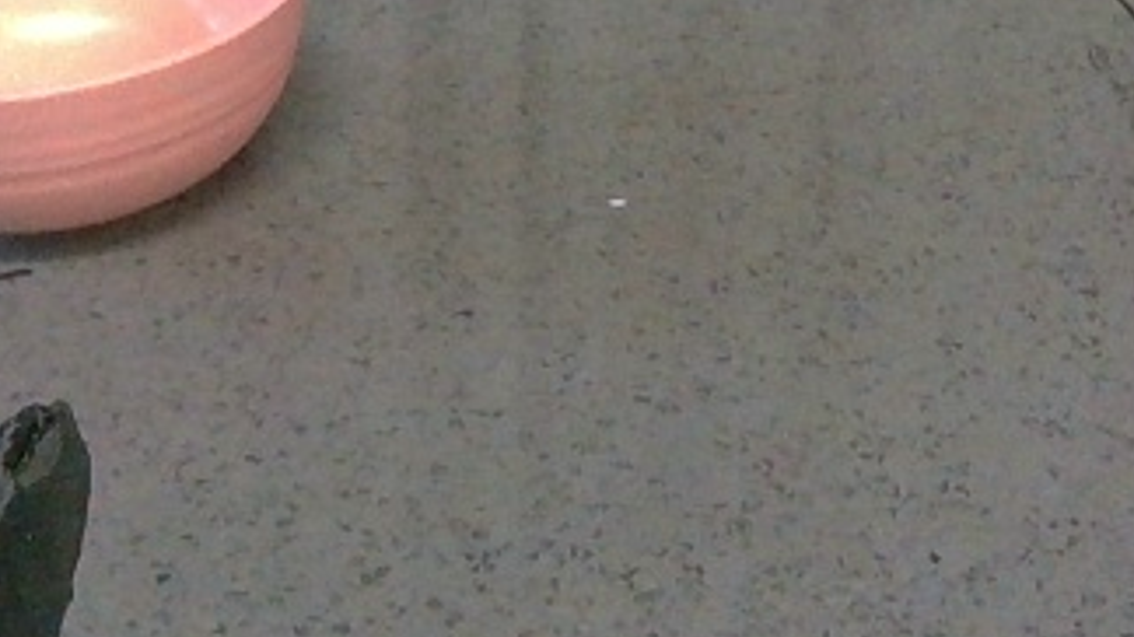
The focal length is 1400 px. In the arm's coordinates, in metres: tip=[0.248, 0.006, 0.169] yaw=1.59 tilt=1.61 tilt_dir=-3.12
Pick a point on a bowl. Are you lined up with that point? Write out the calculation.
Bowl: pixel (29, 43)
Spot straight below the gripper: below the picture
Error right in the picture ~ -0.145 m
Error up in the picture ~ 0.283 m
Picture right, in the arm's axes = (cos(yaw), sin(yaw)) = (cos(1.59), sin(1.59)) = (-0.019, 1.000)
Picture up, in the arm's axes = (-sin(yaw), cos(yaw)) = (-1.000, -0.019)
Move = error right * picture right + error up * picture up = -0.145 * (-0.019, 1.000) + 0.283 * (-1.000, -0.019) = (-0.280, -0.150) m
New position = tip + move = (0.248, 0.006) + (-0.280, -0.150) = (-0.032, -0.144) m
Length of the move = sqrt((-0.280)**2 + (-0.150)**2) = 0.318 m
Lined up (within 0.02 m)? 0.318 >= 0.02, so no
